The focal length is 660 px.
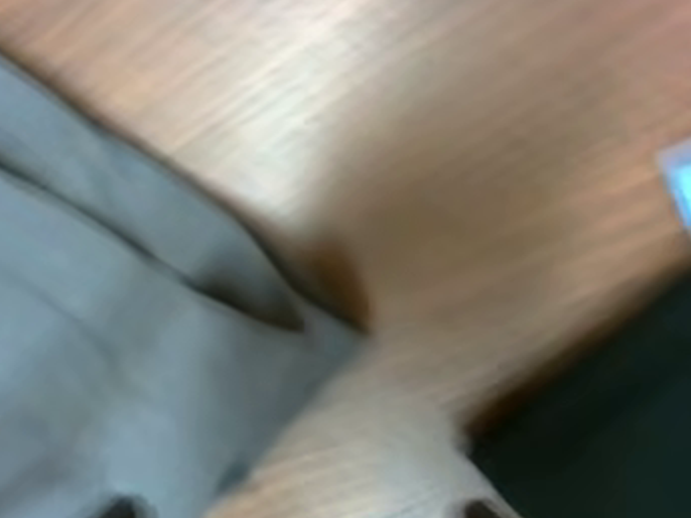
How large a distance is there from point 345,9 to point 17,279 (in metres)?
0.130

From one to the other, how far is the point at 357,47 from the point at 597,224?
0.084 meters

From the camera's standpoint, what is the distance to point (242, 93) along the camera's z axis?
0.615ft

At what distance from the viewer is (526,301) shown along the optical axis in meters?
0.197

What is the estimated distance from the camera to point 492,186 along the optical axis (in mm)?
190

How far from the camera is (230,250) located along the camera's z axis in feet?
0.646

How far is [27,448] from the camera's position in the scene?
0.700ft

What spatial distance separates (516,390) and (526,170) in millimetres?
66

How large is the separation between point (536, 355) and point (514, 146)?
2.47 inches

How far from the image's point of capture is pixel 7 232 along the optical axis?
7.80 inches

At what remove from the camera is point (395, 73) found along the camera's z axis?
18.5 cm

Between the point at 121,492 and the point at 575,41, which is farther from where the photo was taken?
the point at 121,492

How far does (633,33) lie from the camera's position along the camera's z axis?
181 mm

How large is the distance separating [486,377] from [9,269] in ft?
0.505

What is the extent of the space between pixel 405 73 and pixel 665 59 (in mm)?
68

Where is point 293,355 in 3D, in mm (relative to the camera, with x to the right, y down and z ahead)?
(-17, 30, 203)

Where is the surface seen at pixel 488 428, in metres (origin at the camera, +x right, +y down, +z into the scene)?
(0.044, 0.053, 0.205)

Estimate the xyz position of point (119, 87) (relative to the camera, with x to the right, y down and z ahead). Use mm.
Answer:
(-66, -50, 188)

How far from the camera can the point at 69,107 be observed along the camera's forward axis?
0.623 feet

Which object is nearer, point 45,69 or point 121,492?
point 45,69
